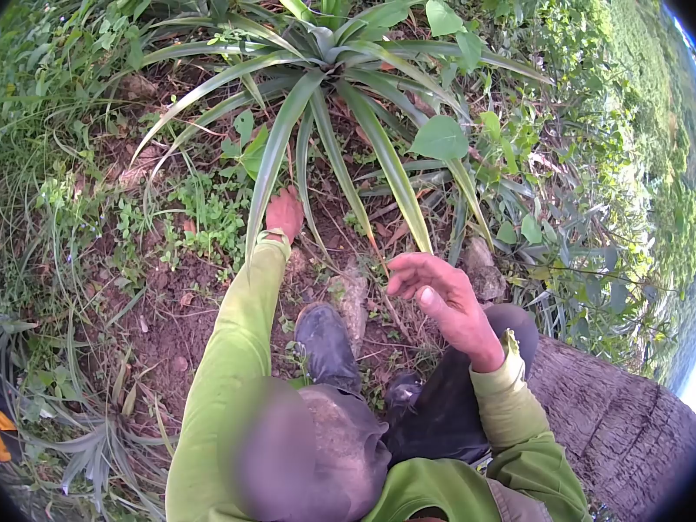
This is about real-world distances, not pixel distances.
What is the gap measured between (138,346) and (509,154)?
946 millimetres

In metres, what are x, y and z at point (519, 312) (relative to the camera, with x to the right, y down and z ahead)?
(0.271, 0.084, 0.353)

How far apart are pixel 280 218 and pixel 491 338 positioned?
1.529 ft

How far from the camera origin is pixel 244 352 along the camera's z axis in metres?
0.294

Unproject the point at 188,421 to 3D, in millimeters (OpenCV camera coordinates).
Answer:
(-164, 171, 204)

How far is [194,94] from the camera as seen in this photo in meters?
0.300

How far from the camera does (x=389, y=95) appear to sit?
1.555ft

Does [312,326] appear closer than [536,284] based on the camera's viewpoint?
Yes

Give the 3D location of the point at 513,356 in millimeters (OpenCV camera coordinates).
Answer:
(212, 124, 276)

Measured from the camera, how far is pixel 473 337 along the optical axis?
25.2 centimetres

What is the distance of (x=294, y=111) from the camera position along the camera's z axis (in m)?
0.379

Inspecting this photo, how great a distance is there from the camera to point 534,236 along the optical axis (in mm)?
535

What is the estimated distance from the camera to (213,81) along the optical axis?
12.09 inches

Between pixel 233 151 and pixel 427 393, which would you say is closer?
pixel 427 393

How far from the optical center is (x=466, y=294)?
0.846 feet

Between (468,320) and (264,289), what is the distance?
296 mm

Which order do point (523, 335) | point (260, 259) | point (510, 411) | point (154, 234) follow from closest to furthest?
point (510, 411) → point (523, 335) → point (260, 259) → point (154, 234)

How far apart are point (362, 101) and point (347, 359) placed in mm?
568

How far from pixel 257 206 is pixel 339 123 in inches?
17.61

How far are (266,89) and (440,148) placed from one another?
41.5 cm

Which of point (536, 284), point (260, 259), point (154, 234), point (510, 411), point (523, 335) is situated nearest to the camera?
point (510, 411)

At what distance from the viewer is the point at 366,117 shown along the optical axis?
20.17 inches

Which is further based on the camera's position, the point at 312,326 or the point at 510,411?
the point at 312,326
